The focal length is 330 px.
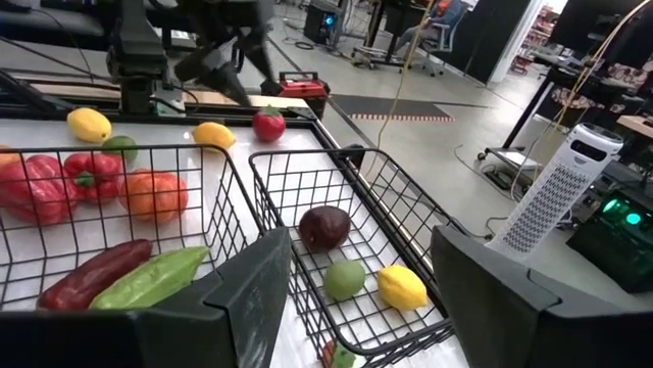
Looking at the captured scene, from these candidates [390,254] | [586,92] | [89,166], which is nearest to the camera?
[89,166]

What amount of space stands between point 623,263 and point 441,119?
2360mm

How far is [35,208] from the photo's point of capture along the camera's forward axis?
14.71 inches

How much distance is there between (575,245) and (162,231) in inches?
118.93

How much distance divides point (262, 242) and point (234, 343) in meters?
0.03

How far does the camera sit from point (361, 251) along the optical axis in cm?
52.3

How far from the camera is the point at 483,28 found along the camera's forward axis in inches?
208.42

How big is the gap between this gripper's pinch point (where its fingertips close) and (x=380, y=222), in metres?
0.48

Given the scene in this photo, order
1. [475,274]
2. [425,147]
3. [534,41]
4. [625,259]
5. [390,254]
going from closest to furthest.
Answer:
[475,274] → [390,254] → [625,259] → [425,147] → [534,41]

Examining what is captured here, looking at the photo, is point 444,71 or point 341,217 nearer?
point 341,217

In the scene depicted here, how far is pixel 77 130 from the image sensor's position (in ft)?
1.80

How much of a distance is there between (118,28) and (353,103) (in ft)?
10.92

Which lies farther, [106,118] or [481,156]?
[481,156]

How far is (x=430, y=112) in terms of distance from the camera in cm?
415.7

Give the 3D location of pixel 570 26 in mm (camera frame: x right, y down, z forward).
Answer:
(2049, -1368, 2814)

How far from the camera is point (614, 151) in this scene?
4.023 feet

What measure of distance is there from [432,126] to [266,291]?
3957 mm

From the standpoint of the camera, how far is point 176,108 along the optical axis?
69.1 centimetres

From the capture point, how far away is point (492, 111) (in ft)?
15.96

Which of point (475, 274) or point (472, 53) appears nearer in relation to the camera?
point (475, 274)

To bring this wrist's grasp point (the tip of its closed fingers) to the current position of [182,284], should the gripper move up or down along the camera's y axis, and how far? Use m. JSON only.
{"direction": "down", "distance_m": 0.084}

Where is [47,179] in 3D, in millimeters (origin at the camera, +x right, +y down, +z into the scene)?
(-311, -7, 359)

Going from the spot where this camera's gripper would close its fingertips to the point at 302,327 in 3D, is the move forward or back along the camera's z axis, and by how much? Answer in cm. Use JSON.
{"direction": "forward", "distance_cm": 28.6}

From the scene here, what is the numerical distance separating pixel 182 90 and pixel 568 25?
11.063 feet

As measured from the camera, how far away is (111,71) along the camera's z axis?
1.953 feet

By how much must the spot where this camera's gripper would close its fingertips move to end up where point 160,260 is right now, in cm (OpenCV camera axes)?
(-18.8, 5.9, 23.3)

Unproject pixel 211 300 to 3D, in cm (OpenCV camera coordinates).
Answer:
(-2.2, 2.1, 6.1)
